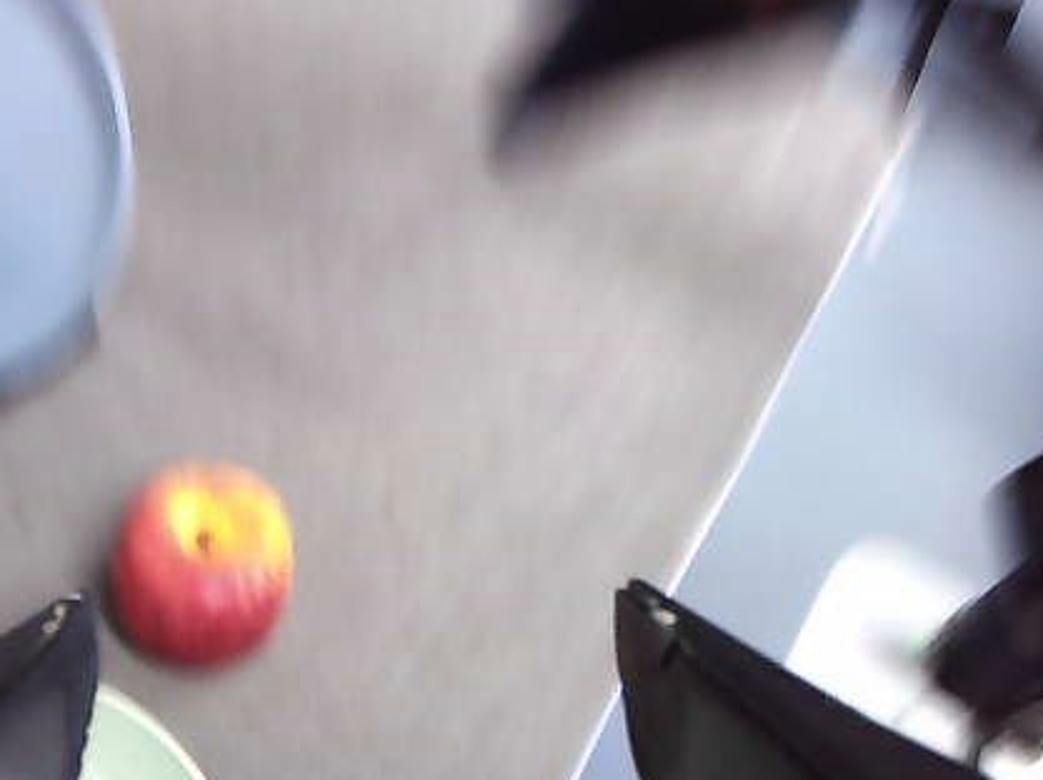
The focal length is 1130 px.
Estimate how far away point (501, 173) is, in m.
0.688
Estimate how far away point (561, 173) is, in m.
0.698
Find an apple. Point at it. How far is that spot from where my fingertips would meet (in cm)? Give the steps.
Where the fingertips would meet: at (358, 622), depth ≈ 13.3 cm
Apple: at (206, 563), depth ≈ 42.7 cm
Ahead = object depth − fingertip depth = 42.7 − 13.3 = 29.4 cm
Right of the fingertips ≈ -5.7 cm
Down from the fingertips ≈ 3.7 cm
Straight-line distance = √(ahead² + right² + down²) = √(29.4² + (-5.7)² + 3.7²) = 30.2 cm
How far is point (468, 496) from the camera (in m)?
0.545
